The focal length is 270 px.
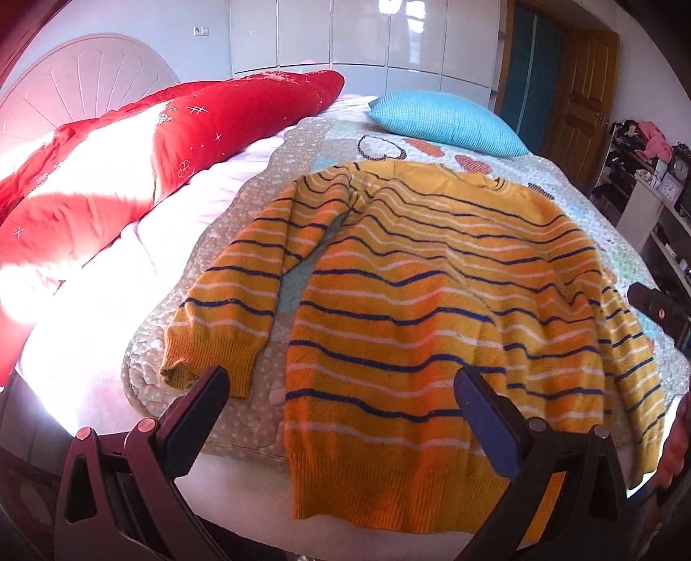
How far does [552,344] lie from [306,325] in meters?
0.218

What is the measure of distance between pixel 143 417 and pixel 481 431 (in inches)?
8.04

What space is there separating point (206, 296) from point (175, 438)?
6.59 inches

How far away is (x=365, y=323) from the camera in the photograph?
20.8 centimetres

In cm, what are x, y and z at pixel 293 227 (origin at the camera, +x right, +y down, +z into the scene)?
(-5.7, -7.2, 29.8)

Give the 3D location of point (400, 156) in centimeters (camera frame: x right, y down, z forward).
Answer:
(11.9, -27.3, 48.6)

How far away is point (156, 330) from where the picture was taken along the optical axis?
19.1cm

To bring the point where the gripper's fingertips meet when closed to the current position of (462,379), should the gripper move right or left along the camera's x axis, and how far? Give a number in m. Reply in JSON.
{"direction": "right", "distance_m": 0.048}

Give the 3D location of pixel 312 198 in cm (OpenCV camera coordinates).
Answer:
(-4.1, -12.5, 34.9)

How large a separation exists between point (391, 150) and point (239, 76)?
2.111m

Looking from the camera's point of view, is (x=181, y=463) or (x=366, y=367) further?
(x=366, y=367)

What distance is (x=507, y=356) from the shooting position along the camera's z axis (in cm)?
17.9

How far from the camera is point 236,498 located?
0.120 meters

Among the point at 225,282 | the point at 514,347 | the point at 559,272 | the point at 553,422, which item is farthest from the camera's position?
the point at 559,272

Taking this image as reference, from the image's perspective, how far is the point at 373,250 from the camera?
264 mm

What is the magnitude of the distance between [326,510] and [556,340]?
0.227 m

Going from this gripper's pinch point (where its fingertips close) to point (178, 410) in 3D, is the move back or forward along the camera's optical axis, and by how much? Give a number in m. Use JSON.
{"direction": "back", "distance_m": 0.059}

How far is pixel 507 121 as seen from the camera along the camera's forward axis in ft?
7.070

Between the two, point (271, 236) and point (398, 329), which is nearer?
point (398, 329)

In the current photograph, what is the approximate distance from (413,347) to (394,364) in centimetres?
2.2

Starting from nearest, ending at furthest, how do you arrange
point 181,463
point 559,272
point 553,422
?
1. point 181,463
2. point 553,422
3. point 559,272

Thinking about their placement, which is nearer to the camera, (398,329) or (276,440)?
(276,440)

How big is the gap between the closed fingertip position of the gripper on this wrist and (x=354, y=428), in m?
0.052

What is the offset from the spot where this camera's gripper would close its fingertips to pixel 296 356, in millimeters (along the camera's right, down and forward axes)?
(-31, 12, 47)

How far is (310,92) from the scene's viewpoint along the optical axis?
666 millimetres

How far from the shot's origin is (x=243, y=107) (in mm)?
444

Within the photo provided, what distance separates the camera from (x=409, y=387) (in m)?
0.170
